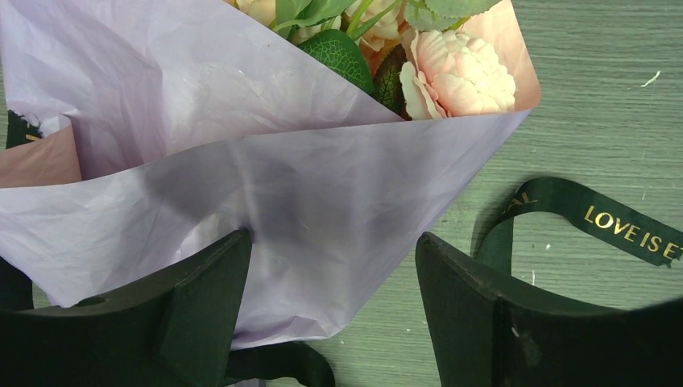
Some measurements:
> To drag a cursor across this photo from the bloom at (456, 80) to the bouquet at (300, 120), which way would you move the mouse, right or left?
left
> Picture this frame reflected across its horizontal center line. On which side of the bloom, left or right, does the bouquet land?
left
